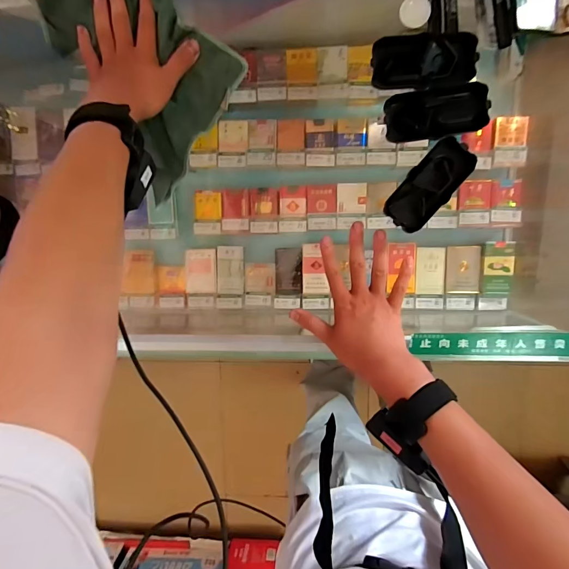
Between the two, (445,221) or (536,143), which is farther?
(536,143)

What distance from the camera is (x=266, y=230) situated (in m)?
0.681

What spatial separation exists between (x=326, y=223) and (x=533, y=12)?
1.299 feet

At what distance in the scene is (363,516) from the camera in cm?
47.8

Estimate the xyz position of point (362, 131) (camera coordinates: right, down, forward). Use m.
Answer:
(0.147, -0.287, 0.648)

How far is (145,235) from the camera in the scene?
2.353 feet

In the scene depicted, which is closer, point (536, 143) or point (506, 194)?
point (506, 194)

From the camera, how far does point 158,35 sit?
0.406 metres

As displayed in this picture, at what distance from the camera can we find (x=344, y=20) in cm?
59.6

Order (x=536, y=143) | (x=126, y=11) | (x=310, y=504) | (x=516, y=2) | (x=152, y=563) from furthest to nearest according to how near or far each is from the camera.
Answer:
1. (x=152, y=563)
2. (x=536, y=143)
3. (x=310, y=504)
4. (x=126, y=11)
5. (x=516, y=2)

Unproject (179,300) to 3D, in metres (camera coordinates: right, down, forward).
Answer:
(-0.221, 0.034, 0.728)

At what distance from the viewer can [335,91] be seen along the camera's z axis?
25.06 inches

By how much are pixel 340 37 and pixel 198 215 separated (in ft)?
1.353

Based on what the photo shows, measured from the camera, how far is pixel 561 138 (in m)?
1.048

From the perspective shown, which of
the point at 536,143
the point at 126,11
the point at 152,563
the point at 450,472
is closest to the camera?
the point at 450,472

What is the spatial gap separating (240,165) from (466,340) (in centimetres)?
49.3

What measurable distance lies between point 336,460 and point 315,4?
0.782 metres

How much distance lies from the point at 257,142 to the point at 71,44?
31.6 centimetres

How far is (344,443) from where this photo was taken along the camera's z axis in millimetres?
652

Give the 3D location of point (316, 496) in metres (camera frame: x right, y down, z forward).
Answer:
(0.047, 0.315, 0.514)

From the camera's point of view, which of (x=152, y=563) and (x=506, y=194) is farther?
(x=152, y=563)

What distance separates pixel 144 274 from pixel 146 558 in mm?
1325

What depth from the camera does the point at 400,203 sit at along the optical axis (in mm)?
407
